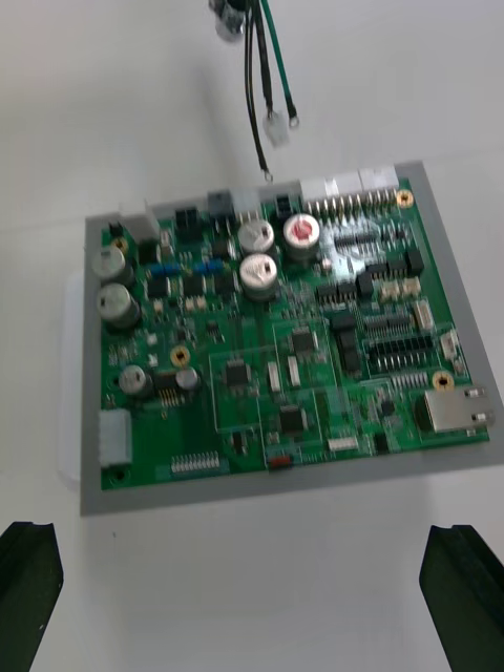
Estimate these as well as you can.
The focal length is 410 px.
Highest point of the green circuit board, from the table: 152 millimeters.
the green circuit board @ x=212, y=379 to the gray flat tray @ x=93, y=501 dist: 77 millimeters.
